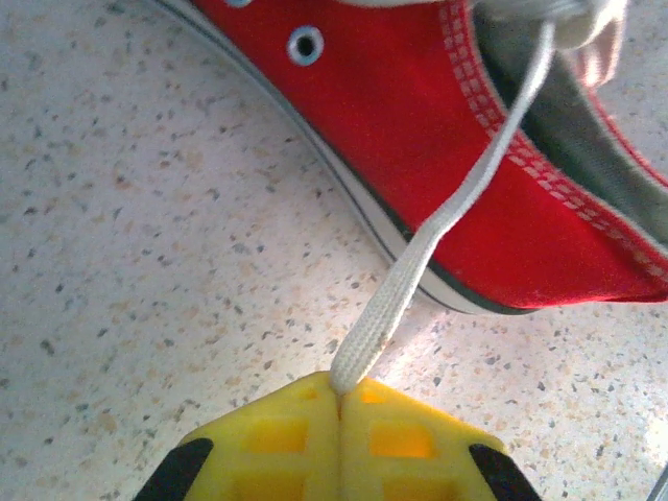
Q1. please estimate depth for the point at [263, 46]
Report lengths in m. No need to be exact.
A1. It's about 0.10 metres away.

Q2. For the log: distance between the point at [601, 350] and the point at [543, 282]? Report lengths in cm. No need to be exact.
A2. Just about 9 centimetres.

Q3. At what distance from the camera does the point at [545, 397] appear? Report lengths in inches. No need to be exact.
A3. Maybe 6 inches.

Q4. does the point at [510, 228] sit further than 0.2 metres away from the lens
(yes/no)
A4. No.

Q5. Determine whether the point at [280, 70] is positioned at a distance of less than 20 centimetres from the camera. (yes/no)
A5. Yes.

